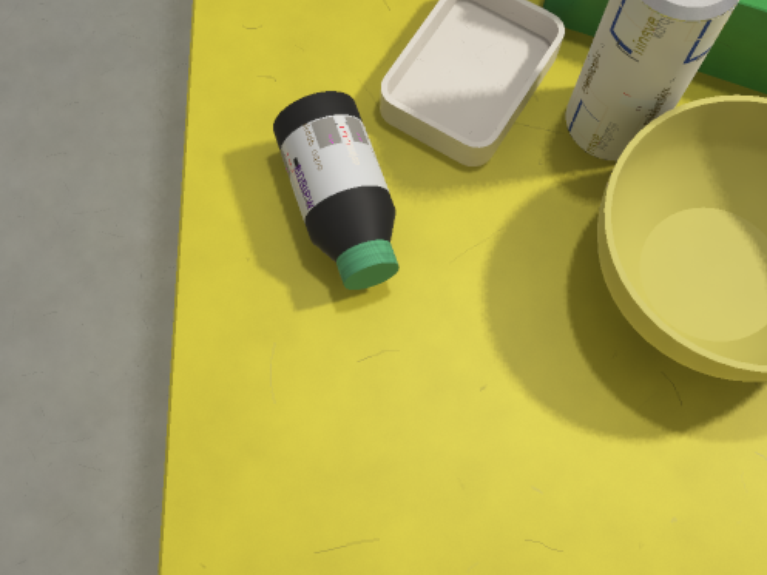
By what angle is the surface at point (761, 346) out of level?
about 40 deg
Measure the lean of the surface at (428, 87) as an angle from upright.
about 90 deg
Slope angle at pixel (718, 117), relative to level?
about 83 deg
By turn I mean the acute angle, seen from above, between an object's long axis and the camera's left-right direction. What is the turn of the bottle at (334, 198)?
about 71 deg
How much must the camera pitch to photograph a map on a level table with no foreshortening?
about 21 deg
